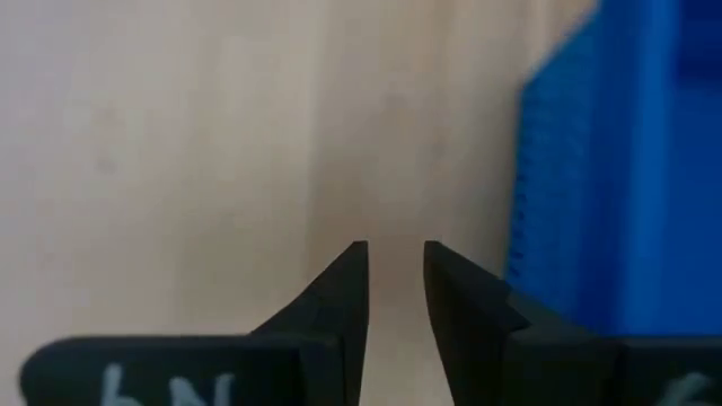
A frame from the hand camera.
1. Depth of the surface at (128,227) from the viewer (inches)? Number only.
4.9
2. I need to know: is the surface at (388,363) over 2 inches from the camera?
yes
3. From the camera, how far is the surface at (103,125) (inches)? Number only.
4.9
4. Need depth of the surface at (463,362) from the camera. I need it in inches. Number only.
3.0
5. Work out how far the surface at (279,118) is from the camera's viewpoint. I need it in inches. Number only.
5.2
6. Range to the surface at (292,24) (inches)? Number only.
5.2
